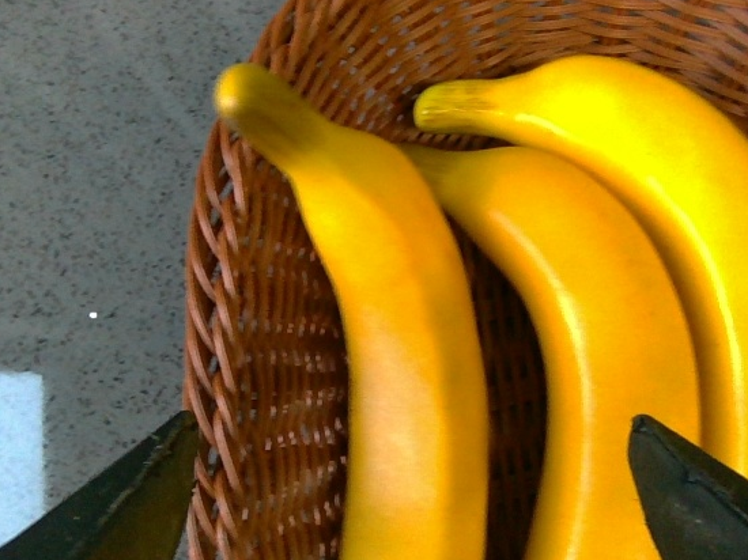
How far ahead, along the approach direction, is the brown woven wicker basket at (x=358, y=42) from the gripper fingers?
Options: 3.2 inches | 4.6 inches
4.6 inches
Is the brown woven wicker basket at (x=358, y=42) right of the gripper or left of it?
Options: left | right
left
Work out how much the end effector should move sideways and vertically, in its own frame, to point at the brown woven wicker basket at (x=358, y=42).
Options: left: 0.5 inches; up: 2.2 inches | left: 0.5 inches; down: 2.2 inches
left: 0.5 inches; up: 2.2 inches
